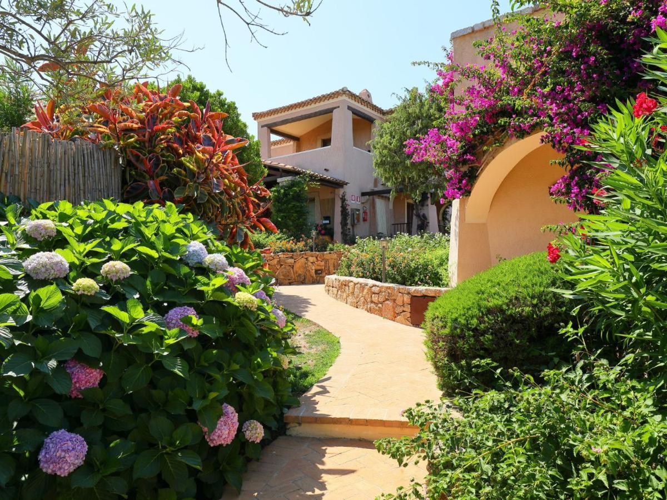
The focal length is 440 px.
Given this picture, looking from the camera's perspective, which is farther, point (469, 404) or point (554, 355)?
point (554, 355)

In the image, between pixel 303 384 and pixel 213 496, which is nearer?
pixel 213 496

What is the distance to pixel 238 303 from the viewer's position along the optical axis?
2.81m

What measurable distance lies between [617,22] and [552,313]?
3406mm

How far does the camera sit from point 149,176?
387 cm

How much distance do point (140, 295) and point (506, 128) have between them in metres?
5.42

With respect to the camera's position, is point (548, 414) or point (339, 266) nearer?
point (548, 414)

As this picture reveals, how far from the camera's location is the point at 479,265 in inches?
302

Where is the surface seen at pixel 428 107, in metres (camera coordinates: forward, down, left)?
(17.05, -5.52, -3.67)

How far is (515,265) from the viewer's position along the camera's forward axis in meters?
4.87

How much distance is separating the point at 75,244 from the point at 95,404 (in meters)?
0.89

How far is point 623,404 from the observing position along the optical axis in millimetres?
2346

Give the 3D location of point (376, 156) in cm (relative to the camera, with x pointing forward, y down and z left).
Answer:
(1797, -380, -176)

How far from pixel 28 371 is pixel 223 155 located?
281cm

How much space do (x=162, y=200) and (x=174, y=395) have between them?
2.04 metres

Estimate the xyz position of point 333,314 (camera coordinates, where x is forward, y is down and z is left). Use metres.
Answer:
(8.67, 1.28, 0.01)

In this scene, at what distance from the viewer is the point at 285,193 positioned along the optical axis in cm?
1733

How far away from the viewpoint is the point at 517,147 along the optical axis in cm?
627

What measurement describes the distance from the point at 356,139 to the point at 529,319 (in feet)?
63.4

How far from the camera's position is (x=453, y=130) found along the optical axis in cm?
659

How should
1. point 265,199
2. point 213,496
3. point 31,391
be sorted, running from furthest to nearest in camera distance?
point 265,199 > point 213,496 > point 31,391

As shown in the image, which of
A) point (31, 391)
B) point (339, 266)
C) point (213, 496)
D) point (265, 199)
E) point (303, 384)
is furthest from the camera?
point (265, 199)

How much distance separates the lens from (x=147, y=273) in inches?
106
